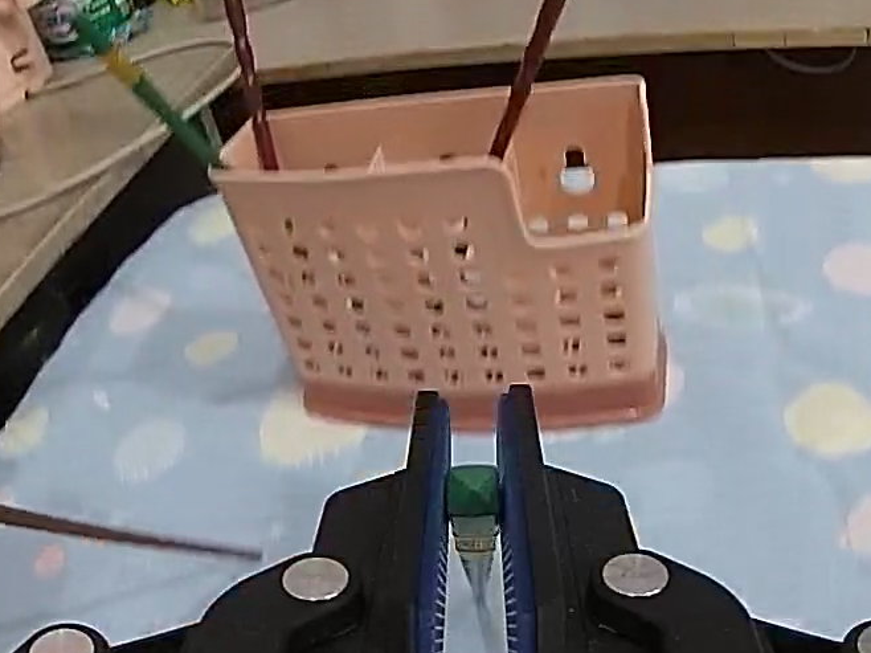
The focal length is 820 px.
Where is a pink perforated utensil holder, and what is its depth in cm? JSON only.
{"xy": [459, 281], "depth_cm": 34.4}
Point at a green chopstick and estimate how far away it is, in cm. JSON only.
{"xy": [473, 493], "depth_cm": 10.9}
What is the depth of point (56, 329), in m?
0.563
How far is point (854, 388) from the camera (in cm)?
35.7
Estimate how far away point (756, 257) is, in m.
0.454
